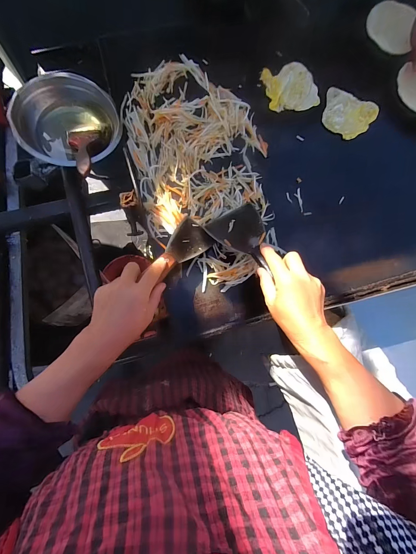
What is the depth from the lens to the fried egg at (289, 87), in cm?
55.1
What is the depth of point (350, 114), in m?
0.544
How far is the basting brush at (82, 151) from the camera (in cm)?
47.2
